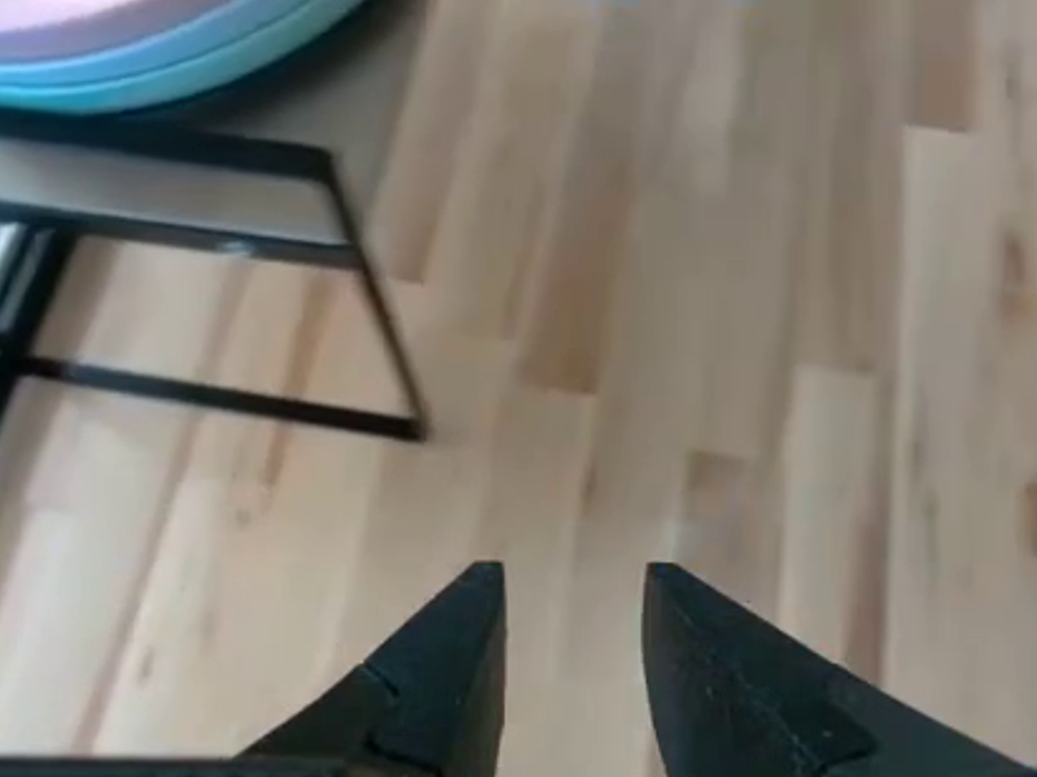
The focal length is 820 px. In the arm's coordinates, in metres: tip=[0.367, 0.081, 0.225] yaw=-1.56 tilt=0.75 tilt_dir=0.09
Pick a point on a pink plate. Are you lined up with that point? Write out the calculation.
Pink plate: at (31, 34)
Spot straight below the gripper: (587, 732)
Error right in the image: about -0.123 m
Error up in the image: about 0.141 m
Image right, in the arm's axes = (cos(yaw), sin(yaw)) = (cos(-1.56), sin(-1.56)) = (0.011, -1.000)
Image up, in the arm's axes = (-sin(yaw), cos(yaw)) = (1.000, 0.011)
Move = error right * image right + error up * image up = -0.123 * (0.011, -1.000) + 0.141 * (1.000, 0.011) = (0.140, 0.125) m
Target = tip + move = (0.367, 0.081) + (0.140, 0.125) = (0.507, 0.206) m
Distance to move = sqrt(0.140^2 + 0.125^2) = 0.188 m
Lined up (within 0.02 m)? 0.188 >= 0.02, so no
